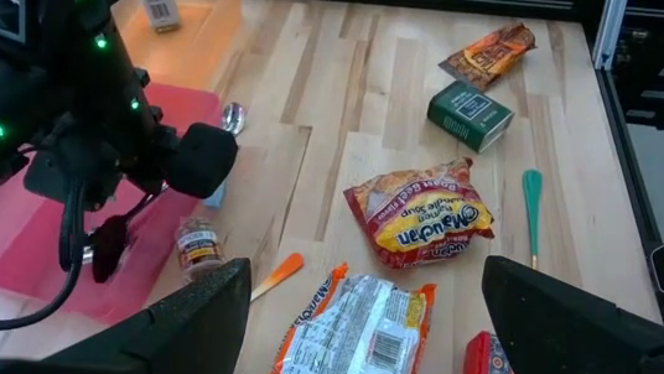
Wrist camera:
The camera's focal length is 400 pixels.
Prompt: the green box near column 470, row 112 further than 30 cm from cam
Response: Yes.

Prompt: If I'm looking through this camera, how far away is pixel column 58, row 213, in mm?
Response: 433

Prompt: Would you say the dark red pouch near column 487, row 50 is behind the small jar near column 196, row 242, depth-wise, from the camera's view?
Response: Yes.

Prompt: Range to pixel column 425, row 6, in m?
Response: 0.645

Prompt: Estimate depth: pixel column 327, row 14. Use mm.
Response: 642

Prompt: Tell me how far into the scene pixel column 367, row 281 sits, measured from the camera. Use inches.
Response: 13.8

